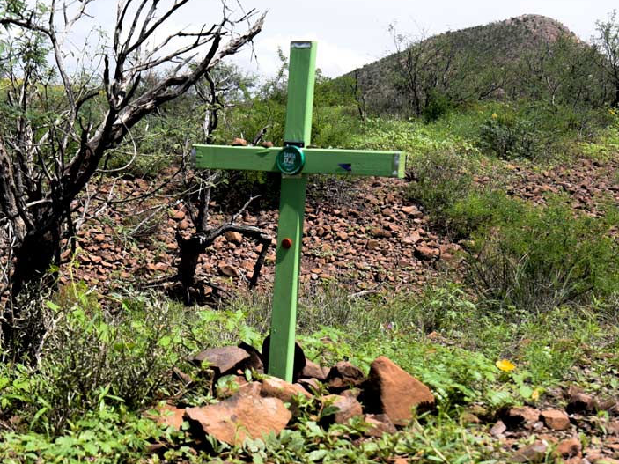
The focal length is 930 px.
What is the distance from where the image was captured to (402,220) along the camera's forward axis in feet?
31.5

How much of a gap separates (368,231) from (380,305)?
7.37 ft

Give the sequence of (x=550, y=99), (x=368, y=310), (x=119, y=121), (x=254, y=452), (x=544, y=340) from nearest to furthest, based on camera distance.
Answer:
(x=254, y=452) < (x=119, y=121) < (x=544, y=340) < (x=368, y=310) < (x=550, y=99)

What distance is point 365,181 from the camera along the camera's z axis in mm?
10454

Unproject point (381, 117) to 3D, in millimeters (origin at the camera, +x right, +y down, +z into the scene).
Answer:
(1021, -1726, 14591)

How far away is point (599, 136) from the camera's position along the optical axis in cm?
1415

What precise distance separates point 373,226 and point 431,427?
576cm

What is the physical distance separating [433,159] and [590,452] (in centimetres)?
743

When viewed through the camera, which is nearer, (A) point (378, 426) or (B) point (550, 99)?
(A) point (378, 426)

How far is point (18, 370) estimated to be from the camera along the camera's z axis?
3767 mm

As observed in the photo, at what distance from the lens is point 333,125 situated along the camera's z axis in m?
11.1

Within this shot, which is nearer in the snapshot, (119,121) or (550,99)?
(119,121)

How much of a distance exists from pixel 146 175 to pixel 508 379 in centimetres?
581

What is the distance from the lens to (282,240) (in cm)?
452

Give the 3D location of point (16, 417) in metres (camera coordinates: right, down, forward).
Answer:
(-1.14, 0.73, 3.48)

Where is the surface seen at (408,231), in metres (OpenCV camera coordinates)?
(0.90, -0.01, 9.40)

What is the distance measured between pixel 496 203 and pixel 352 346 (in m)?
4.69

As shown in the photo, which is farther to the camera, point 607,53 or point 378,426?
point 607,53

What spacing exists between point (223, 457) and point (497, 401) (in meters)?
1.20

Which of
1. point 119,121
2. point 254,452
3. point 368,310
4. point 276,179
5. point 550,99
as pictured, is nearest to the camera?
point 254,452

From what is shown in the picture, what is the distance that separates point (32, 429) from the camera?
344cm

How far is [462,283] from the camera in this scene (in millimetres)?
8054

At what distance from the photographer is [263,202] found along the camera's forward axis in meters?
9.31
